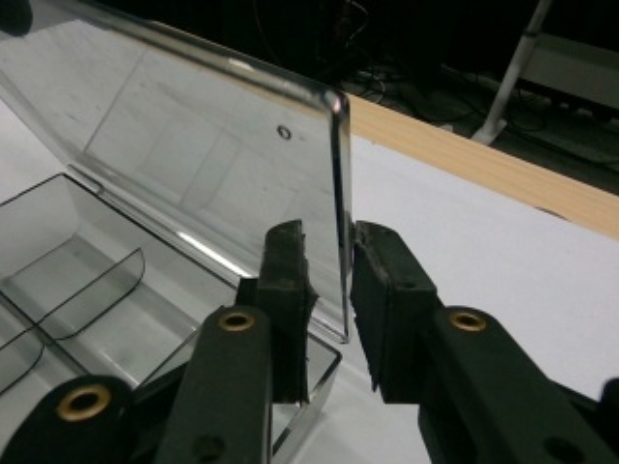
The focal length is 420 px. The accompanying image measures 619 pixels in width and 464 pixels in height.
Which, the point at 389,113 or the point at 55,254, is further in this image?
the point at 389,113

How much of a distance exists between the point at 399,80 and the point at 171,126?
1893 millimetres

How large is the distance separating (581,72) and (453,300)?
140.6 centimetres

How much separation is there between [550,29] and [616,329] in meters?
1.413

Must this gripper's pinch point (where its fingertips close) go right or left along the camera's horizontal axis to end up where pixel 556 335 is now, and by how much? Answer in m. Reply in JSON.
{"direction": "right", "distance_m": 0.130}

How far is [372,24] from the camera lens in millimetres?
1665

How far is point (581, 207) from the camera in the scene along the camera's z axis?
0.351 meters

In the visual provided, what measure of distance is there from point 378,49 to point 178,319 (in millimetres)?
1807

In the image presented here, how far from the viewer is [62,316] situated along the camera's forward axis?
0.193 meters

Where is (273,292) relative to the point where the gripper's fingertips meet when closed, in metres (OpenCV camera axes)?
(-0.010, 0.004, -0.044)

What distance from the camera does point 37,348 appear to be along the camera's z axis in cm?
19.0

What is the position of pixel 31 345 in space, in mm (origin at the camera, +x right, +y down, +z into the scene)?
(-126, 52, 185)

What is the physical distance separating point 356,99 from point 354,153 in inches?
5.28

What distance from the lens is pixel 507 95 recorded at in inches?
56.01

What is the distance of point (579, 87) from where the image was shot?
1345 millimetres

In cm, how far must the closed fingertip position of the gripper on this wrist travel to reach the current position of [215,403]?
6.7

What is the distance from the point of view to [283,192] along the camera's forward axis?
0.093 meters

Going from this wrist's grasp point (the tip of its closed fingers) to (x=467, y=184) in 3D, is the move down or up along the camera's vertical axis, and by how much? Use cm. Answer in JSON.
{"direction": "up", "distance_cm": 4.2}

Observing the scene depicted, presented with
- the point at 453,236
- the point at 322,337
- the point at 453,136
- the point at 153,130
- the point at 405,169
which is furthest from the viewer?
the point at 453,136

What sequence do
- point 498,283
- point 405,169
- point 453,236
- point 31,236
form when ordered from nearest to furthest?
1. point 31,236
2. point 498,283
3. point 453,236
4. point 405,169

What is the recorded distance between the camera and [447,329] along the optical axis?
0.064 meters

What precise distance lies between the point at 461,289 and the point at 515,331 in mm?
36

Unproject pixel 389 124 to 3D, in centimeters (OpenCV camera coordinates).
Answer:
(7.9, -10.6, 41.7)

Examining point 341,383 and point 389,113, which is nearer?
point 341,383

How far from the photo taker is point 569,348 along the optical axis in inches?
8.98

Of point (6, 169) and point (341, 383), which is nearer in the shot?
point (341, 383)

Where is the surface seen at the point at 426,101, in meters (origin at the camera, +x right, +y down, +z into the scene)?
(0.475, -0.531, 1.726)
